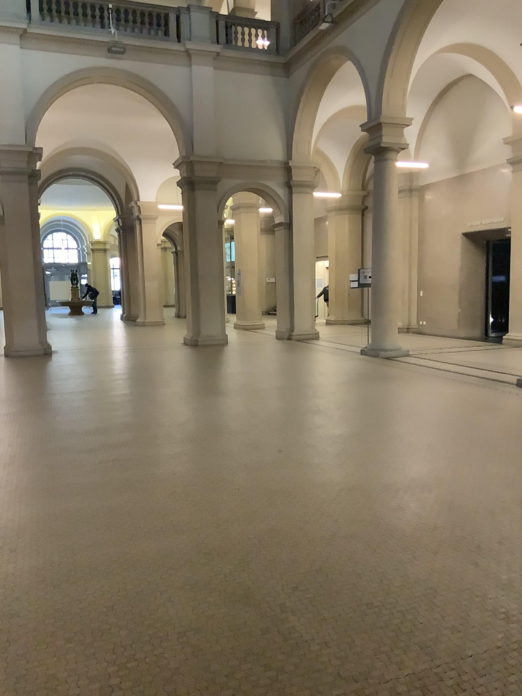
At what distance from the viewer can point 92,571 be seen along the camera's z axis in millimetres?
3154

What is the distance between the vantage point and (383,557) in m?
3.24

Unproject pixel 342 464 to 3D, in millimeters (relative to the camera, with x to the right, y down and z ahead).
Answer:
(692, 1043, 4828)

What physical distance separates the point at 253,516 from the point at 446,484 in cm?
152

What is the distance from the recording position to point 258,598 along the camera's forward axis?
112 inches

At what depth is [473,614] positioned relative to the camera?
2.68 m

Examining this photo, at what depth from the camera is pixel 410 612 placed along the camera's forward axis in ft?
8.87

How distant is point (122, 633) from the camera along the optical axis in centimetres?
259

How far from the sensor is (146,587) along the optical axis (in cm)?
297

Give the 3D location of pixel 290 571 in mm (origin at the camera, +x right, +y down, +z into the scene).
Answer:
(167, 1244, 3111)

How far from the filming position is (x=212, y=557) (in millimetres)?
3285

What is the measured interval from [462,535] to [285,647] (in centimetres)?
151

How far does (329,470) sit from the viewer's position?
4.71 metres

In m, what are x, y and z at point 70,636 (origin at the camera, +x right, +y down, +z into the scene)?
(-0.85, 1.32, 2.58)
